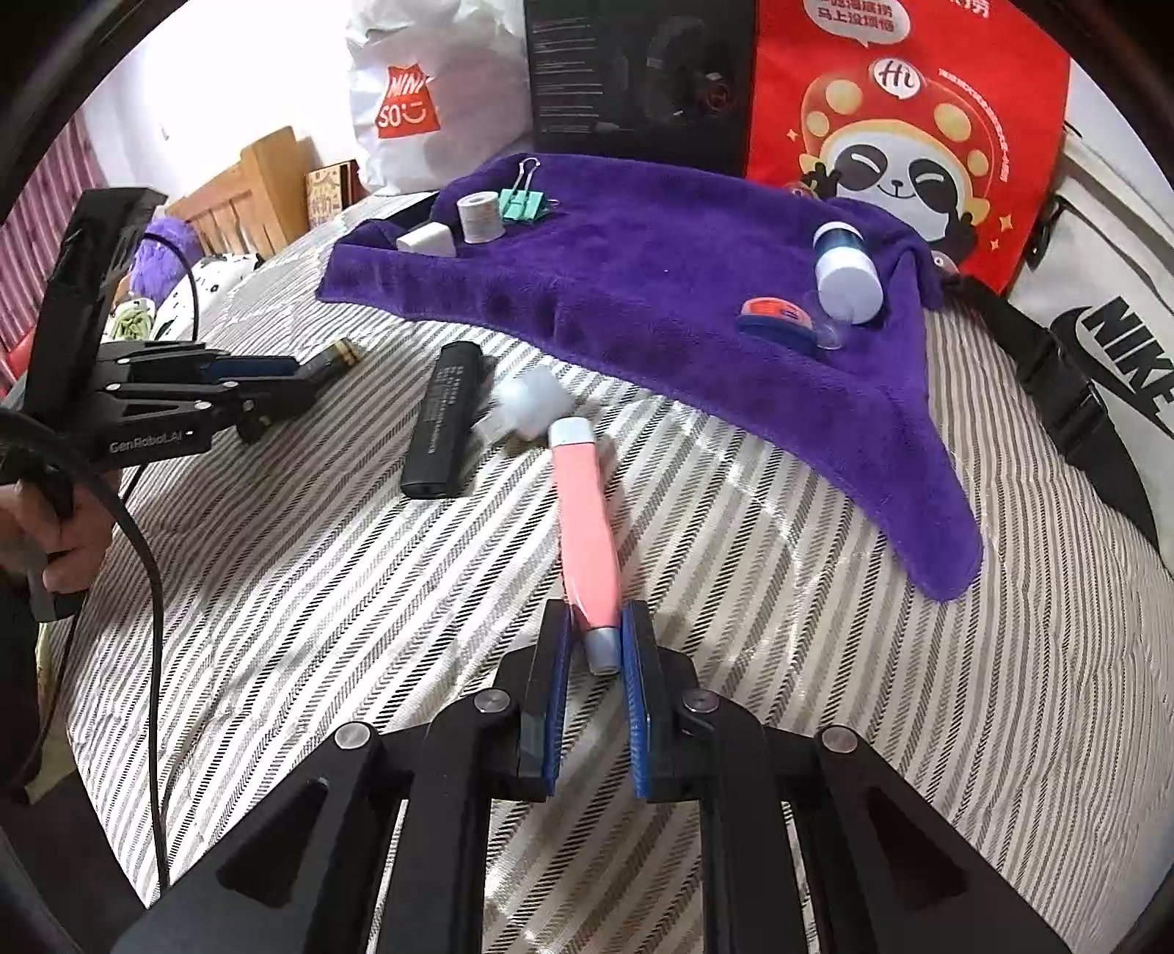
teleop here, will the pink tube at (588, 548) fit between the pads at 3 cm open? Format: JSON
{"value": true}
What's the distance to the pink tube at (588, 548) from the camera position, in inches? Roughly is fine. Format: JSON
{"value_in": 5}
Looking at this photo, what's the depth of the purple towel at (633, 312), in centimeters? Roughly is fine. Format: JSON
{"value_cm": 15}
